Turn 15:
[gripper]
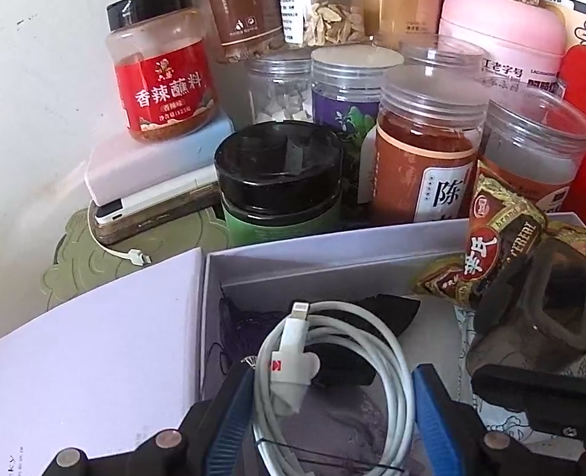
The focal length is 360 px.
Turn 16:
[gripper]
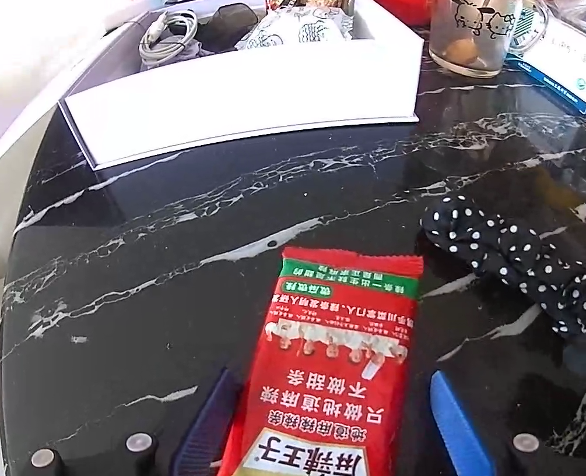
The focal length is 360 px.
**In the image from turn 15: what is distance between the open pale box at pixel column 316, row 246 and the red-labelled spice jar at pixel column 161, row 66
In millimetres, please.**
156 millimeters

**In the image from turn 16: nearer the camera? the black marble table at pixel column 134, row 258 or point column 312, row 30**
the black marble table at pixel column 134, row 258

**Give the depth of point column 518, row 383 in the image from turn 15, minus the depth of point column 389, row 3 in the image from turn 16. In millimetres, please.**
-272 millimeters

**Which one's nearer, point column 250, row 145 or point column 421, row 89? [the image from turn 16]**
point column 250, row 145

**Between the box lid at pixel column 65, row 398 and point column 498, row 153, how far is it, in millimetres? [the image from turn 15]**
269 millimeters

